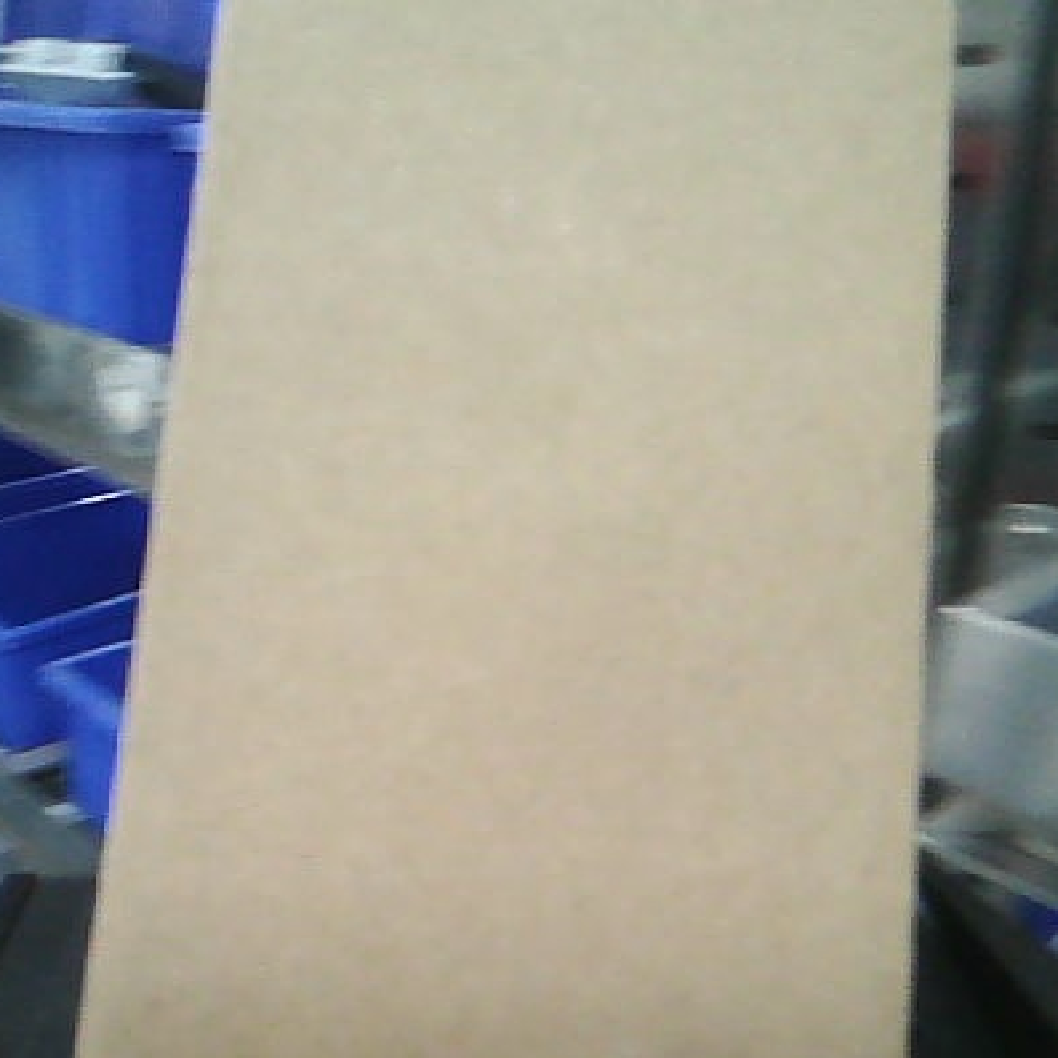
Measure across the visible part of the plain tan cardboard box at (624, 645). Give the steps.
Physical span ≈ 5.0 cm
Endpoints: (144, 623), (916, 659)
Apparent span = √((916 − 144)² + (659 − 623)²) = 773 px
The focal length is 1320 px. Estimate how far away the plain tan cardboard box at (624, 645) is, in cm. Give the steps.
Distance from the camera = focal length × physical span ÷ apparent span = 1320 × 5.0 ÷ 773 = 8.5 cm
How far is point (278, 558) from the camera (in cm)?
8.4
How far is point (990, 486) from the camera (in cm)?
61.1
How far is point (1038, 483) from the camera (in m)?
0.603
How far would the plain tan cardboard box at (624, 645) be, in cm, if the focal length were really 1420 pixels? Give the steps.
Distance from the camera = focal length × physical span ÷ apparent span = 1420 × 5.0 ÷ 773 = 9.2 cm
